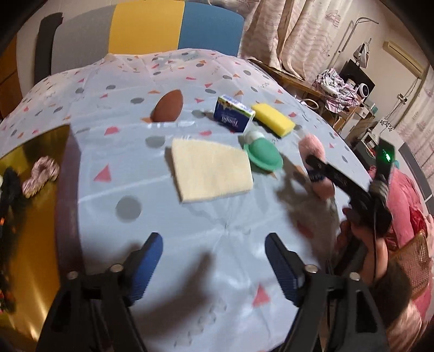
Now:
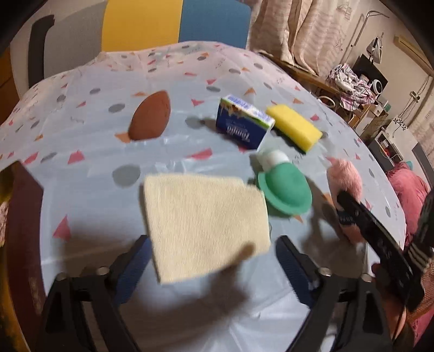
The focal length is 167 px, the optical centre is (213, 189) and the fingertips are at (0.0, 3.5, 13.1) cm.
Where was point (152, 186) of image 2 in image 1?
[177, 144]
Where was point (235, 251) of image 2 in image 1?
[231, 184]
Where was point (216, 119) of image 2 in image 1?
[214, 112]
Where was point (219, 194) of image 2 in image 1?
[219, 152]
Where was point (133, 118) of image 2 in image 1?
[156, 107]
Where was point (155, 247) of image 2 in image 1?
[179, 179]
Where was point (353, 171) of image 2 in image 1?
[317, 141]
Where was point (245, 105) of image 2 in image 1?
[234, 101]
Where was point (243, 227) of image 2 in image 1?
[235, 171]
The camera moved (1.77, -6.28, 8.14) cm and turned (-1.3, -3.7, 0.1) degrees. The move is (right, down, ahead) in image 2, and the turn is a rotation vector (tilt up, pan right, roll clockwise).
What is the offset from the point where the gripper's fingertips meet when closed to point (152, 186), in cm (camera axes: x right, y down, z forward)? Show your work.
In image 1: (177, 144)
Lens distortion: small
With the camera's turn undone = (177, 144) rotated by (1.3, 3.7, -0.1) degrees = (188, 141)
Shift in y = 141 - 186 = -45 px
Pixels from centre = 141 - 189 = -48 px
Depth = (focal length * move down - pixels from centre * move ahead) / shift = (167 * (-6.28) - (-48) * 8.14) / (-45) = (-1048.76 - (-390.72)) / (-45) = -658.04 / (-45) = 14.6 cm
Right of the camera ≈ -5.5 cm
Down from the camera ≈ -0.3 cm
Offset = (right, down, depth) - fingertips = (-5.5, -0.3, 14.6) - (0.0, 3.5, 13.1) = (-5.5, -3.8, 1.5) cm
If I closed now, would that point be between the fingertips? no
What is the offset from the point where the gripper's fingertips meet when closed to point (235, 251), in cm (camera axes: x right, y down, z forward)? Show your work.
In image 1: (231, 184)
Lens distortion: small
With the camera's turn undone = (231, 184) rotated by (1.3, 3.7, -0.1) degrees = (242, 180)
Shift in y = 180 - 251 = -71 px
Pixels from centre = 180 - 189 = -9 px
Depth = (focal length * move down - pixels from centre * move ahead) / shift = (167 * (-6.28) - (-9) * 8.14) / (-71) = (-1048.76 - (-73.26)) / (-71) = -975.5 / (-71) = 13.7 cm
Right of the camera ≈ 2.0 cm
Down from the camera ≈ 5.4 cm
Offset = (right, down, depth) - fingertips = (2.0, 5.4, 13.7) - (0.0, 3.5, 13.1) = (2.0, 1.9, 0.6) cm
If I closed now, would that point be between the fingertips? no
